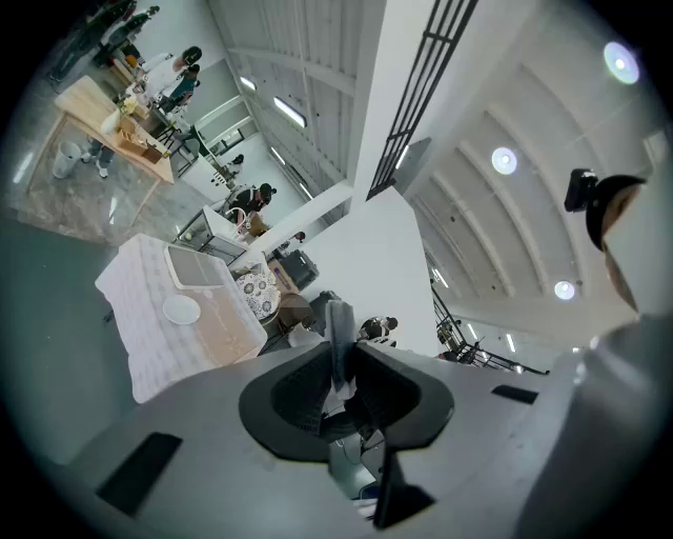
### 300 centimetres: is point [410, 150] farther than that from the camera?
yes

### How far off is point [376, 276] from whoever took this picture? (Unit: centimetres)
317.2 centimetres

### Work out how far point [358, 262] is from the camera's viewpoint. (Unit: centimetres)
317.7 centimetres

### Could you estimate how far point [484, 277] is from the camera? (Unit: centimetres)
515.2 centimetres

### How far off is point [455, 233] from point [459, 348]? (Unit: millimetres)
4432 millimetres

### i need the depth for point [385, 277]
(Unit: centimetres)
318.0 centimetres

